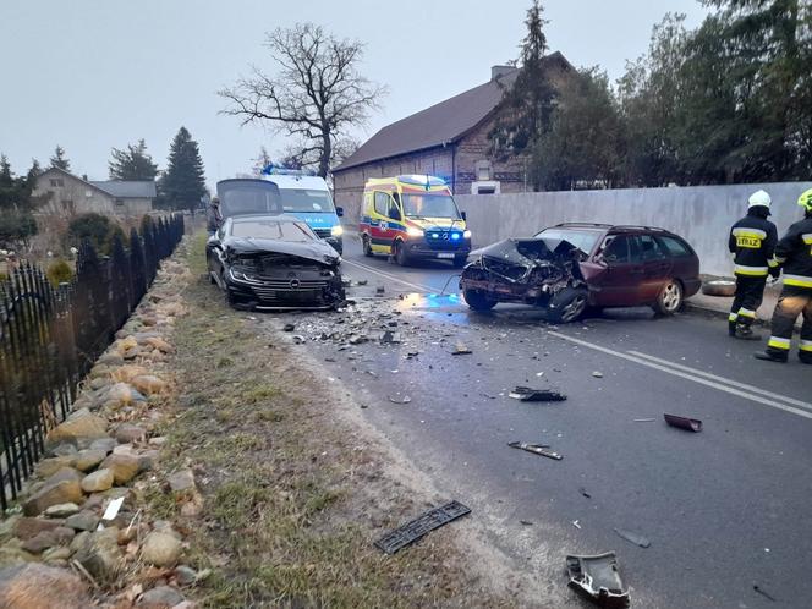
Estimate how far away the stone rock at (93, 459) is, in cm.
370.7
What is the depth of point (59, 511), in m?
3.132
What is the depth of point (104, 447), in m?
3.969
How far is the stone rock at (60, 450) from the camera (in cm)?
393.3
